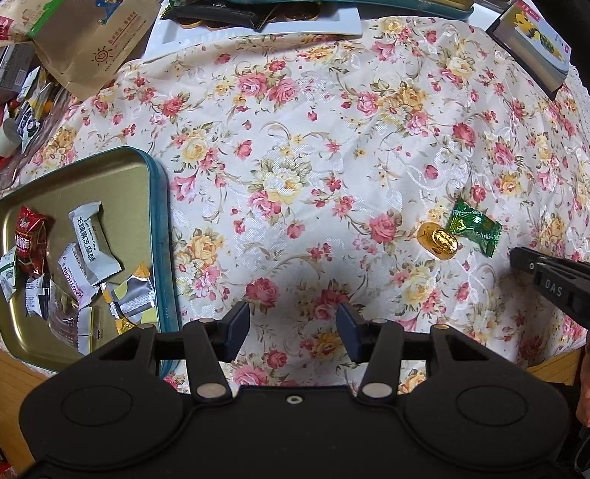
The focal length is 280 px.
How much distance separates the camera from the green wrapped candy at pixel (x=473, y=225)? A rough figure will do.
21 cm.
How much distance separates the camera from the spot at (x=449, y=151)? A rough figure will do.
22 cm.
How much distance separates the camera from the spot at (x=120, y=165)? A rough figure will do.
23 cm.
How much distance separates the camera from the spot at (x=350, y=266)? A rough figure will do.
22 cm.
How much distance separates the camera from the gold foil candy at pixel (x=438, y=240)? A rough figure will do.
22 cm.
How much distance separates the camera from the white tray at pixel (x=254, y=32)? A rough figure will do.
22 cm.
